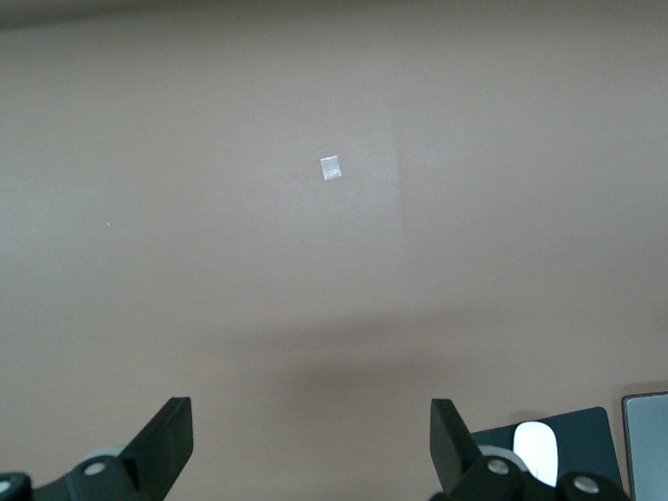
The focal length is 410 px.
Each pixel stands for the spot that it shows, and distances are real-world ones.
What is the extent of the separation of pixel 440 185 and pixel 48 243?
565 mm

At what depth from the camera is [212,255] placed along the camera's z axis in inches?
22.42

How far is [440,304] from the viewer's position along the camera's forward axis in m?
0.559

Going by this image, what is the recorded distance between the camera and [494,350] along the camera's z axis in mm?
559

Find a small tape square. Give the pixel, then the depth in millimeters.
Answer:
[331, 168], 557 millimeters

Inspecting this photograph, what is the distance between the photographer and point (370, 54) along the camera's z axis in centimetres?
54.6

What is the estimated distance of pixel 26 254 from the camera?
582 mm

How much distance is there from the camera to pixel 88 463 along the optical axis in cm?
10.4

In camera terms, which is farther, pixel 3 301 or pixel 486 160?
pixel 3 301

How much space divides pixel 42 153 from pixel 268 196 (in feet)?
1.094

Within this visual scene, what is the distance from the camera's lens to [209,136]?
1.844 feet

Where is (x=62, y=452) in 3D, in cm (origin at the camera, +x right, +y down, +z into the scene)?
(-40.7, 29.2, 59.4)

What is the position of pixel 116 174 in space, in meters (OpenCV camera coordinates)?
(-0.314, -0.114, 0.571)

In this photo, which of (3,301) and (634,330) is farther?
(3,301)

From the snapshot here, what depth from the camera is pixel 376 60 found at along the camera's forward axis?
0.546m

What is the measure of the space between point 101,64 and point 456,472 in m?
0.665

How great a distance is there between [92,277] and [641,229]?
30.27 inches
